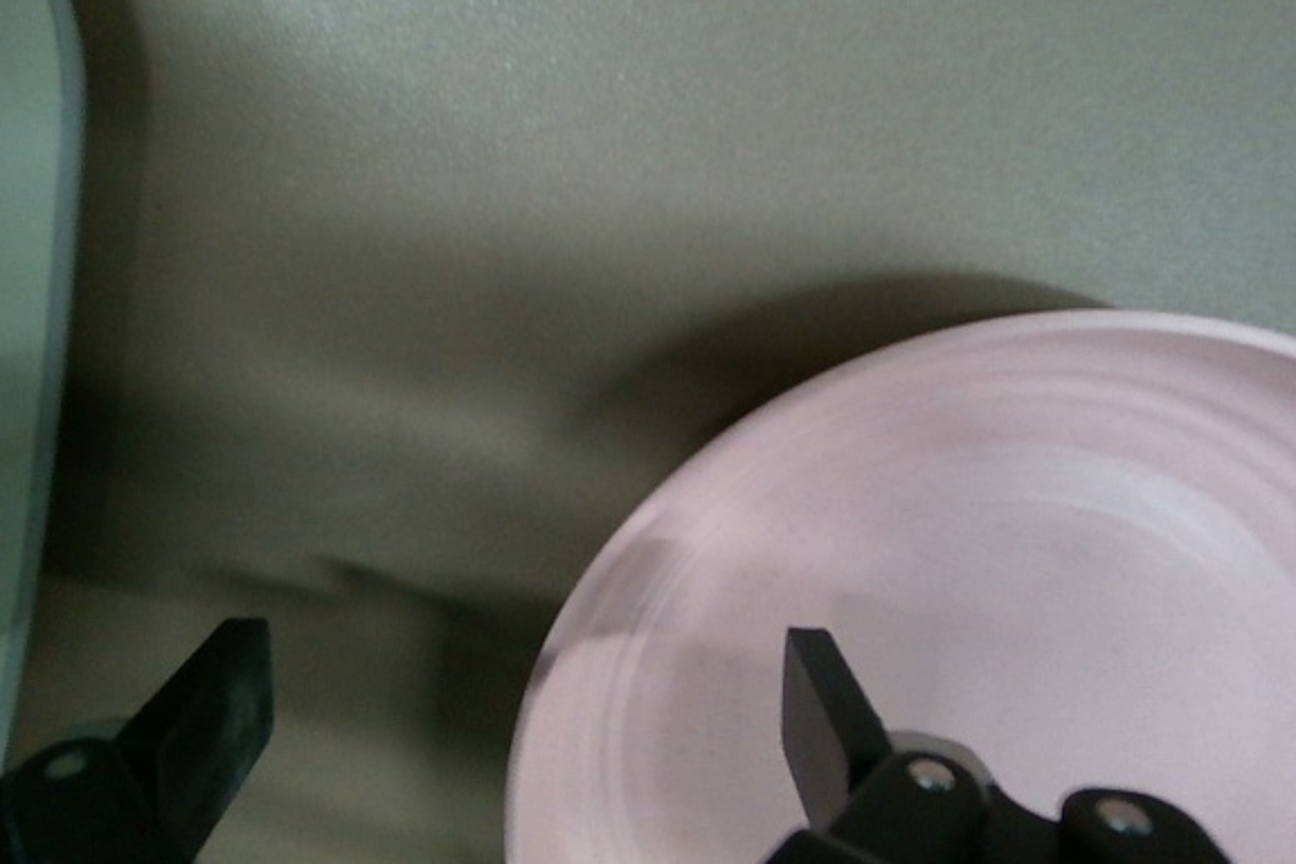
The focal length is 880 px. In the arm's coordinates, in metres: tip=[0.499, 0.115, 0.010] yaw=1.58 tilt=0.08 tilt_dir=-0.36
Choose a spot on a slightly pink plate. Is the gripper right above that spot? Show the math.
Slightly pink plate: at (1033, 514)
Going straight down, the gripper lands at: (528, 674)
Gap right in the image ~ 0.098 m
Gap up in the image ~ 0.026 m
Image right, in the arm's axes = (cos(yaw), sin(yaw)) = (cos(1.58), sin(1.58)) = (-0.009, 1.000)
Image up, in the arm's axes = (-sin(yaw), cos(yaw)) = (-1.000, -0.009)
Move = gap right * image right + gap up * image up = 0.098 * (-0.009, 1.000) + 0.026 * (-1.000, -0.009) = (-0.027, 0.098) m
New position = tip + move = (0.499, 0.115) + (-0.027, 0.098) = (0.472, 0.213) m
Distance to move = sqrt((-0.027)**2 + 0.098**2) = 0.102 m
Lined up (within 0.02 m)? 0.102 >= 0.02, so no
